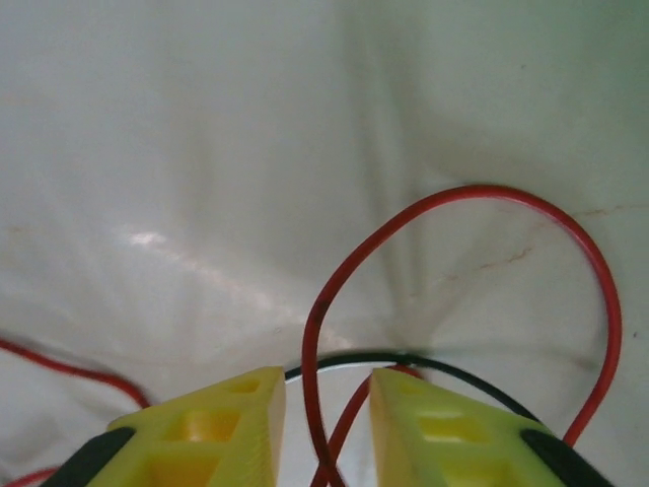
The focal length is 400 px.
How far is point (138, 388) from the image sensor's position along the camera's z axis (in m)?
0.136

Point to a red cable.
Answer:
(455, 197)

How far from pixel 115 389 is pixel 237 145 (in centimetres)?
9.7

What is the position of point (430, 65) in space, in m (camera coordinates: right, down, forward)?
(0.025, -0.041, 0.091)

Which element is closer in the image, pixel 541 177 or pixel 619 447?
pixel 541 177

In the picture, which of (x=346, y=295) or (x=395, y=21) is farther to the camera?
(x=346, y=295)

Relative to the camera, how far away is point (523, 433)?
0.063m

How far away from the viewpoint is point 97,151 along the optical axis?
0.105m

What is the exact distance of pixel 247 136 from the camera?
0.329 ft

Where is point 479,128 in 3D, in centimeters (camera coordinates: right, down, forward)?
(3.8, -2.8, 9.5)

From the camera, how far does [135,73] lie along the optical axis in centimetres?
9.7

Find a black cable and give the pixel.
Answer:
(406, 357)

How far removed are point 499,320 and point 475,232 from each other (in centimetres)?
2.9

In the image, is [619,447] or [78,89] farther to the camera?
[619,447]

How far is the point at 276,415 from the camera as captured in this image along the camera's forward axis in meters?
0.081

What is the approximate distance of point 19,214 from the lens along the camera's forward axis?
0.114 meters

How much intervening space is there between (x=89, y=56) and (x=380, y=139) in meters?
0.074

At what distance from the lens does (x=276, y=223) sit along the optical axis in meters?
0.109
